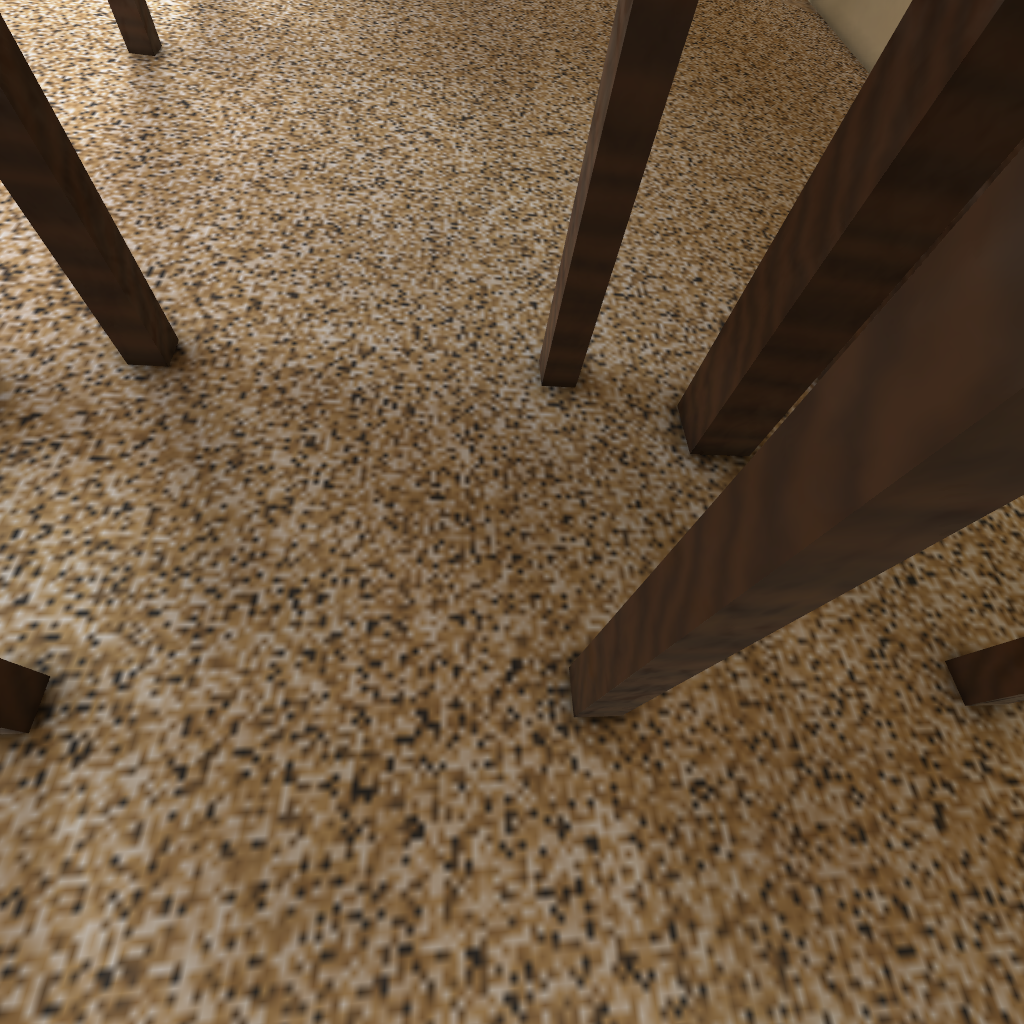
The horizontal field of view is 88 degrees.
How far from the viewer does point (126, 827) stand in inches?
14.04

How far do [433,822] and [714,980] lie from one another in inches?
8.46

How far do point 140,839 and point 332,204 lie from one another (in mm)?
748

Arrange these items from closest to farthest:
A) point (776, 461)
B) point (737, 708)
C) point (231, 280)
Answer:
point (776, 461) < point (737, 708) < point (231, 280)

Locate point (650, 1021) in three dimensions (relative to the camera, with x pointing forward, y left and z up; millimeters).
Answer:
(339, -89, -329)

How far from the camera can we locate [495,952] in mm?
347

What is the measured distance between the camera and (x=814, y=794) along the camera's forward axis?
420 mm

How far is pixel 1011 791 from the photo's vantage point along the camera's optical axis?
17.31 inches

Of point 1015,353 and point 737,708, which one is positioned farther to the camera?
point 737,708

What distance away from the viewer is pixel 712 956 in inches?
14.17

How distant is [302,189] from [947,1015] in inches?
41.83

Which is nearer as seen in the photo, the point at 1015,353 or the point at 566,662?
the point at 1015,353

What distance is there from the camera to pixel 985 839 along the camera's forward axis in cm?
41.8

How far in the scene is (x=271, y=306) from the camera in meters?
0.617

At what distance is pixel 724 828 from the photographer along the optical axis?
400 mm

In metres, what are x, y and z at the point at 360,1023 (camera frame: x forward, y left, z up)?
(0.322, 0.093, -0.314)

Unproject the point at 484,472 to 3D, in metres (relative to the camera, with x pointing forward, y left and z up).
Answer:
(0.536, 0.028, 0.040)

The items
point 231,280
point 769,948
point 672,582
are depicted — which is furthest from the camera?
point 231,280

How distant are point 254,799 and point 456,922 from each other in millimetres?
163

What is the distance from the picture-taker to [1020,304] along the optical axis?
0.099 m

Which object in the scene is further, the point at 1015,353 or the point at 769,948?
the point at 769,948

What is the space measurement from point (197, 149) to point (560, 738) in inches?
36.22

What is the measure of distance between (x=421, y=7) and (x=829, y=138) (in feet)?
2.877
